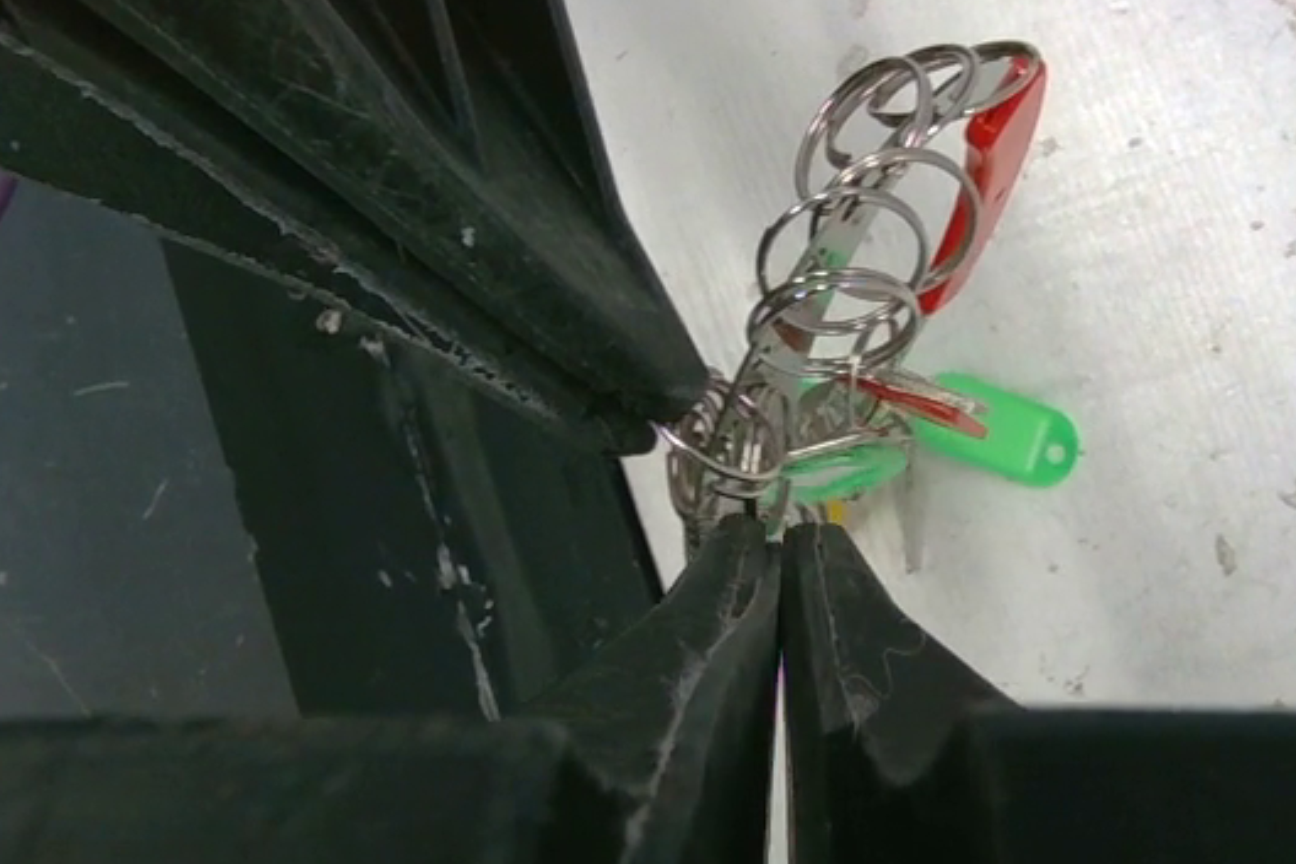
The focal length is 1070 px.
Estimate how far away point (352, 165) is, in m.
0.106
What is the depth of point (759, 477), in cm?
15.4
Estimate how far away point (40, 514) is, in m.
0.386
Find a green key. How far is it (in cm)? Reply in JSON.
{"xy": [1027, 450], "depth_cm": 28.8}
